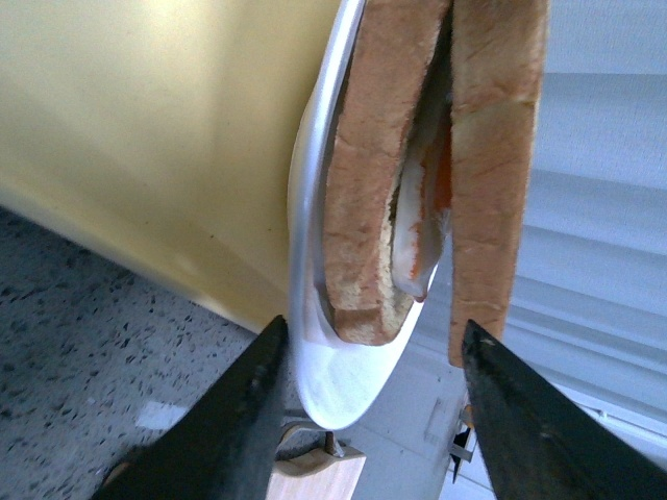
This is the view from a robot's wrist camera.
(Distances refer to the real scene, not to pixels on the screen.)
The distance separating point (663, 146) and point (169, 353) is roughly 356 mm.
The real-world distance between point (663, 154) and point (295, 358) is approximately 334 mm.
Looking through the camera, point (295, 358) is about 110 mm away.
